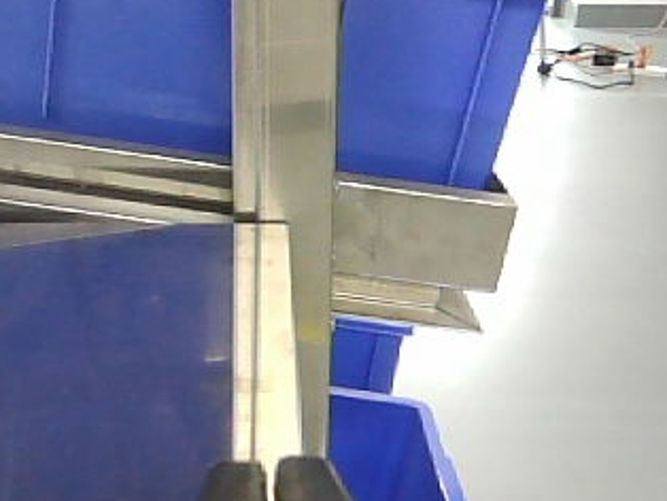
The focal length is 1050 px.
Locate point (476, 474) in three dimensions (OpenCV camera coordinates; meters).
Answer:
(0.247, 0.388, 1.823)

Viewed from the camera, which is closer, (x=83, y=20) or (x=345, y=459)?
(x=83, y=20)

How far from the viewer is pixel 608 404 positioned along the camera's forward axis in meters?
2.053

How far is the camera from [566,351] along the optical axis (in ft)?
7.390

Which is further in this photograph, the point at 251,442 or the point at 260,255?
the point at 260,255

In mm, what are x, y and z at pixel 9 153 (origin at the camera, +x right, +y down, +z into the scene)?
(-216, -65, 690)

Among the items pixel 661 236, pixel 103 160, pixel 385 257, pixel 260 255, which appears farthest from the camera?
pixel 661 236

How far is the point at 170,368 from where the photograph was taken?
19.11 inches

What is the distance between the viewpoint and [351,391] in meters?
1.310

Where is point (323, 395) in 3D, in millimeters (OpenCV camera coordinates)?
(-6, 98, 701)

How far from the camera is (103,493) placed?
1.279ft

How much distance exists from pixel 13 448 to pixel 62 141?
1.058 ft

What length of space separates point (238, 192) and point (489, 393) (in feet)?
4.916

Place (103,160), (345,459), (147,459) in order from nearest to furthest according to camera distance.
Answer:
(147,459)
(103,160)
(345,459)

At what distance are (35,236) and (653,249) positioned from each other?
7.726 ft

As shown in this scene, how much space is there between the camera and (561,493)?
177.9 centimetres

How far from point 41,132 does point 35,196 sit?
0.047m

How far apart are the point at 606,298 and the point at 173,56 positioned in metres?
1.955

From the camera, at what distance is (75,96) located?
2.373 ft

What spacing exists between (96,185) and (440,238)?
24.2 centimetres

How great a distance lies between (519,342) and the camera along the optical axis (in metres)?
2.290

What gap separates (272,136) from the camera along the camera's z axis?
0.650 metres

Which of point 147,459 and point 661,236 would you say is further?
point 661,236
